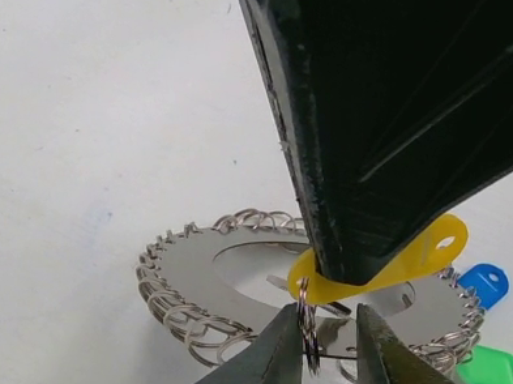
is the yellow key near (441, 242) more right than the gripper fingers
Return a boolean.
true
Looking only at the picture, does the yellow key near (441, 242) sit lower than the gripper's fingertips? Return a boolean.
false
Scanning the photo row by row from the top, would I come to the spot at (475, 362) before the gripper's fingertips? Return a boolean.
false
